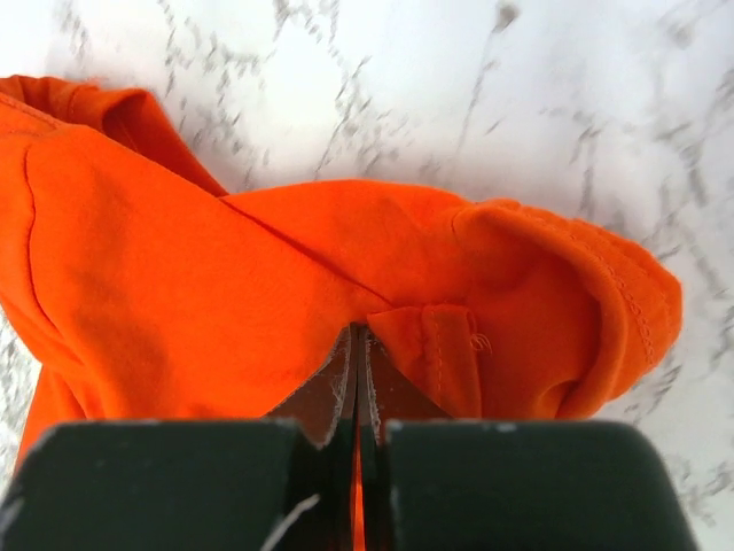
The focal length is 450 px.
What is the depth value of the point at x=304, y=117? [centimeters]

16.0 centimeters

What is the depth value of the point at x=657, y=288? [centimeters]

11.9 centimeters

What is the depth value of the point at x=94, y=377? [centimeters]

16.5 centimeters

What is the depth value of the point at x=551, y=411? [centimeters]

12.5 centimeters

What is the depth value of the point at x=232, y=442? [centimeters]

3.3 centimeters

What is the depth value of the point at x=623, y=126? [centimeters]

13.1 centimeters

